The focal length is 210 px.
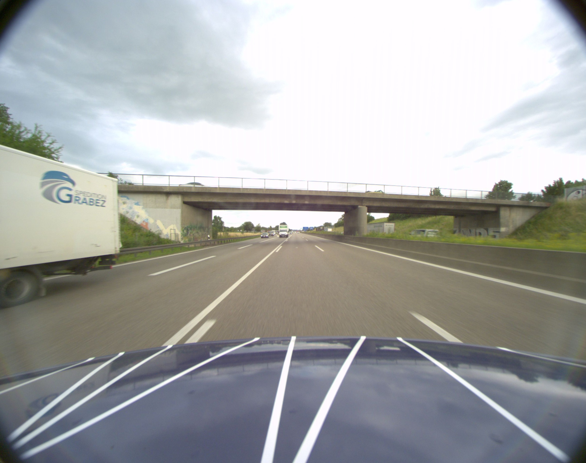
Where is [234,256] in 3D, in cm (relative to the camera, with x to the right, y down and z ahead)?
(-418, 155, 1441)

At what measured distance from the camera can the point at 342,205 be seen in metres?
26.5

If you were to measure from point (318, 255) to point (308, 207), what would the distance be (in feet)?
56.8

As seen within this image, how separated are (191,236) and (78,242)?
19.6m

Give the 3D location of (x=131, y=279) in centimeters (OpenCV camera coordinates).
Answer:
(-601, 170, 763)

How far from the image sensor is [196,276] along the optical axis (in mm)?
8003

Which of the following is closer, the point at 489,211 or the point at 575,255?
the point at 575,255

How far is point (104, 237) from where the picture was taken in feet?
21.4

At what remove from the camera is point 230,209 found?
1189 inches

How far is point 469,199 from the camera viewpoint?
91.5 feet

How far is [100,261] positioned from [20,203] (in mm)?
2395

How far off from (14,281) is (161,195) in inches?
778

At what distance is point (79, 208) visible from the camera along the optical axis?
5784 mm

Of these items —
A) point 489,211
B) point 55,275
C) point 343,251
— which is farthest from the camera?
point 489,211

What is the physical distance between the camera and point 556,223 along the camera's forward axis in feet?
84.4

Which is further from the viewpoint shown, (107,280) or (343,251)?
(343,251)

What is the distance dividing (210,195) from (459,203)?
109 ft

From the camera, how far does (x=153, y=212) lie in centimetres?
2178

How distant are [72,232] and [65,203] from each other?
78cm

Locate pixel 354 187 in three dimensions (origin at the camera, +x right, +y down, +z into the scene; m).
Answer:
(7.30, -5.56, 25.07)

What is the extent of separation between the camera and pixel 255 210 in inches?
1217

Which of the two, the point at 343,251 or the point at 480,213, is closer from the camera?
the point at 343,251

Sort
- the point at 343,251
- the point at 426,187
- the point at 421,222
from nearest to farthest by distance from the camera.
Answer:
the point at 343,251
the point at 426,187
the point at 421,222
